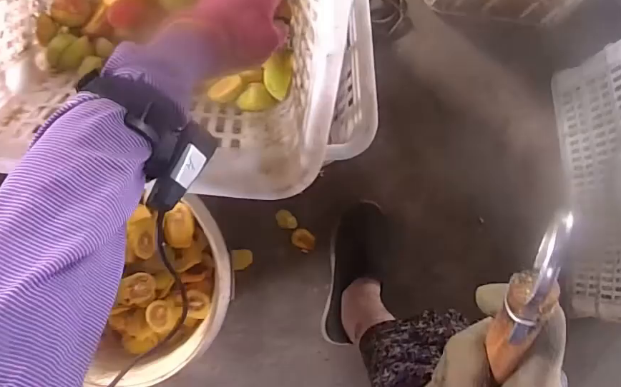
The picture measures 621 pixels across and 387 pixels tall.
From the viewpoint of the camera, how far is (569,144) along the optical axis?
76.0 centimetres

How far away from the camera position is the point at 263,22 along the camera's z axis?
1.192ft

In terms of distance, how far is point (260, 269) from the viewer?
717 mm

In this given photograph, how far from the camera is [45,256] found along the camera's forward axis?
18.1 cm

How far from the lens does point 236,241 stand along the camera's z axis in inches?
27.87

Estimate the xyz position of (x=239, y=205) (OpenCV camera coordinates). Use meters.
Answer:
(-0.112, 0.020, 0.693)

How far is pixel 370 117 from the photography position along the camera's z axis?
1.436 feet

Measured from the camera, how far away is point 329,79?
0.306 metres

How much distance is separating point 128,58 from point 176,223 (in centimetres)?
22.6

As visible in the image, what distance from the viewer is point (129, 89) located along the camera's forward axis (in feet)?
0.855

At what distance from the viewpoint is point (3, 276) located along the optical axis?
0.543ft

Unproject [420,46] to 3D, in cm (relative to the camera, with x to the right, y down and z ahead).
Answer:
(21.7, -26.6, 78.0)

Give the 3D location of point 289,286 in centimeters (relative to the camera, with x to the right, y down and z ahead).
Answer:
(-3.1, 15.4, 71.9)
